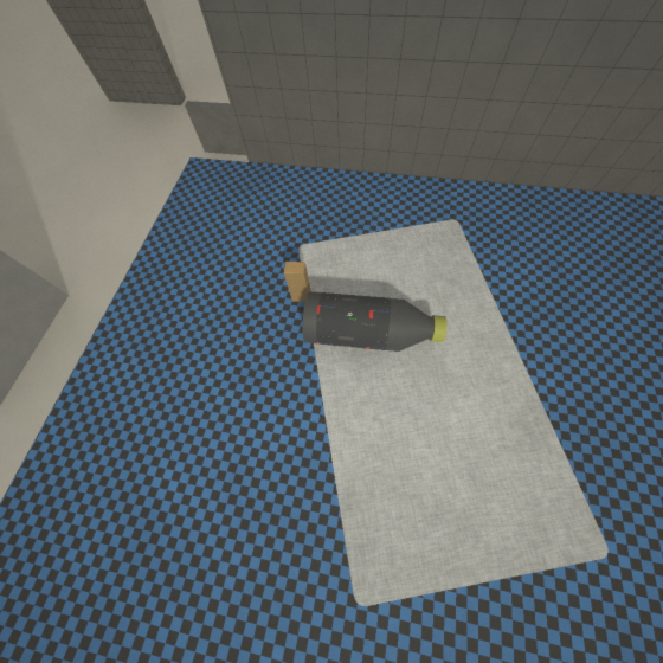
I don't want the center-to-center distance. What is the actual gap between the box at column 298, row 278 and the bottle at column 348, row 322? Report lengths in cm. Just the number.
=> 1
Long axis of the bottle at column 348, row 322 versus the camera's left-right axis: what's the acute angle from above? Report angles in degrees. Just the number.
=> 7
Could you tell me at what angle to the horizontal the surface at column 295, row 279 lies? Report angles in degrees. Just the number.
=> 90
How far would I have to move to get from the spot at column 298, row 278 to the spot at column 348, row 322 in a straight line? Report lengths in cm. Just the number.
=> 8
